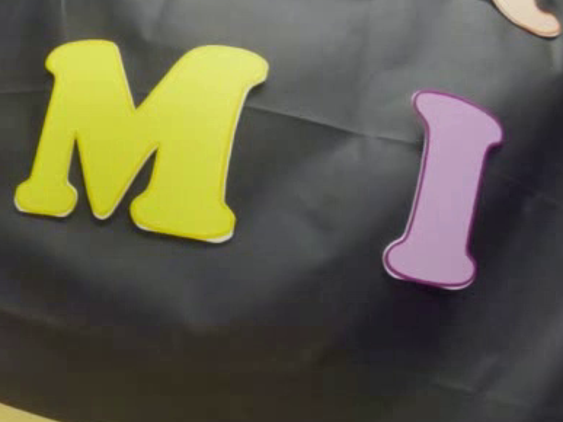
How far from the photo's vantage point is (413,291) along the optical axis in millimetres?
703

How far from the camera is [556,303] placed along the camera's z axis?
2.467 feet

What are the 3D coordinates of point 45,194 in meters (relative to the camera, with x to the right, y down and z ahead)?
(-0.355, -0.051, 0.682)

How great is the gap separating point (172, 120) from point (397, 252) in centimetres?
39.3

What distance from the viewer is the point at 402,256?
27.18 inches

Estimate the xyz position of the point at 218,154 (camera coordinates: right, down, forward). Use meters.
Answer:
(-0.087, -0.096, 0.693)

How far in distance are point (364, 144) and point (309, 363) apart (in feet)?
1.25

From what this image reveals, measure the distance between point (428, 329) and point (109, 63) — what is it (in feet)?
2.24

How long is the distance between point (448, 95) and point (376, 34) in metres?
0.15

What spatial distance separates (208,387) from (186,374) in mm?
42

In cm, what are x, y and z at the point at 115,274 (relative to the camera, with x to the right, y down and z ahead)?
(-24.4, 9.7, 67.6)

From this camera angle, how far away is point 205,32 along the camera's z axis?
2.295 ft

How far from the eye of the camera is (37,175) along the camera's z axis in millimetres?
682

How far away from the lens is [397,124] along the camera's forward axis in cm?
69.7

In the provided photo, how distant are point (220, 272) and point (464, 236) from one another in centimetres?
37.3

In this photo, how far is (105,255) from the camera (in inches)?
26.80

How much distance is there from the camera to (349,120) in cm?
69.5

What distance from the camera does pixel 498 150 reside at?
721 millimetres
